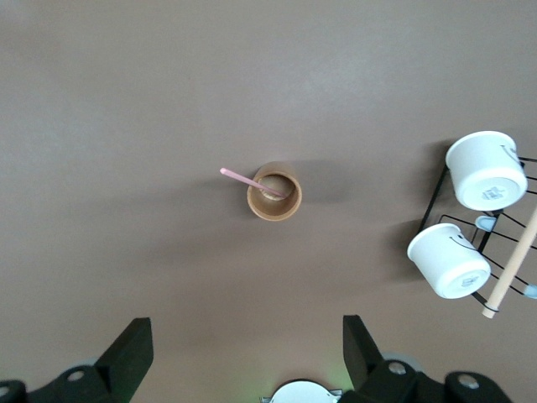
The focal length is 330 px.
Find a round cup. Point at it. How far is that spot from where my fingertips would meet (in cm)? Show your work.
Where the fingertips would meet: pixel (249, 321), depth ~ 16.4 cm
Round cup: pixel (448, 260), depth ~ 47.8 cm
Forward = object depth - fingertip depth = 47.8 - 16.4 = 31.4 cm
Right of the fingertips ~ 27.5 cm
Down from the fingertips ~ 2.6 cm
Straight-line distance = sqrt(forward**2 + right**2 + down**2) = sqrt(31.4**2 + 27.5**2 + 2.6**2) = 41.8 cm
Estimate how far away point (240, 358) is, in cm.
71.0
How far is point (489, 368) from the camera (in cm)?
69.5
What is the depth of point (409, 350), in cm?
69.0
